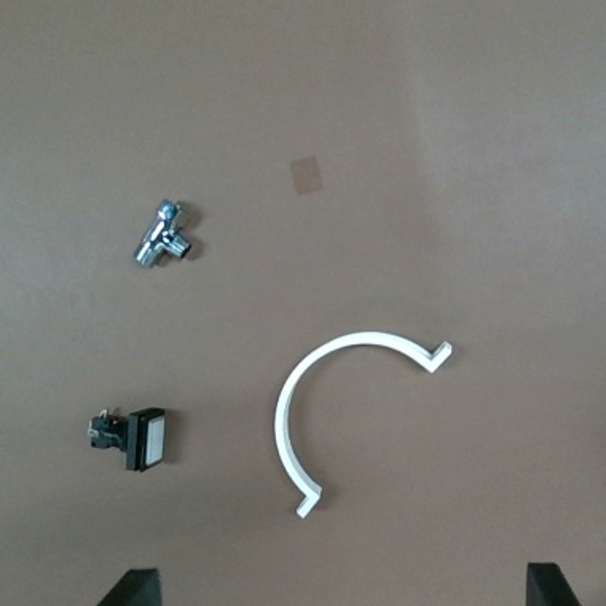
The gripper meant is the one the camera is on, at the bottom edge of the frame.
* **the white curved strip lateral displacement from the gripper axis:** 4.7 cm to the right
* **fingertip plane to the white curved strip:** 36.5 cm
